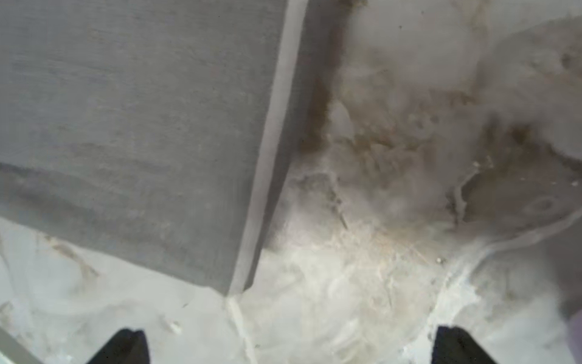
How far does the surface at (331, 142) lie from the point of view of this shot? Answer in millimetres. Looks like 137 mm.
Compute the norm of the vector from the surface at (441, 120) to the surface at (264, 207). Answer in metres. Best guess: 0.064 m.
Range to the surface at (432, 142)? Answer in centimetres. Roughly 12.8 cm from the viewpoint.
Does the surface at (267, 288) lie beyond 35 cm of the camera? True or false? false
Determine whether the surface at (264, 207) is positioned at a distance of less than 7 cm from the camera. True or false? false
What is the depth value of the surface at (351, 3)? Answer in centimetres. It's 12.2 cm away.
